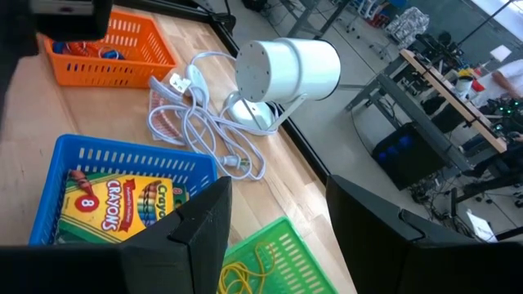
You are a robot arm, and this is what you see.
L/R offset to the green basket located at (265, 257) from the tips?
Left 0.5 cm
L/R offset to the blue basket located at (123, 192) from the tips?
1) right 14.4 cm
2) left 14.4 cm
2)
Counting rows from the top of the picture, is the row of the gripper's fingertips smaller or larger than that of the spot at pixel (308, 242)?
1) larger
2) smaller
2)
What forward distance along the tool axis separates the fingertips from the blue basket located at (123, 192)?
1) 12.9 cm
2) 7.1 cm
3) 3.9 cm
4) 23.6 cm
1)
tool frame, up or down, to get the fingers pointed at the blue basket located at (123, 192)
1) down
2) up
1)
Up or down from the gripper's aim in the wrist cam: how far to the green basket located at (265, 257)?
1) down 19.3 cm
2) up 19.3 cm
1)
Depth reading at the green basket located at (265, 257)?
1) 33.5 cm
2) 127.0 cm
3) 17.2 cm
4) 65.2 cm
1)
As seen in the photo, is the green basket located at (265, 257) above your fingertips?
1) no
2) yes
1)
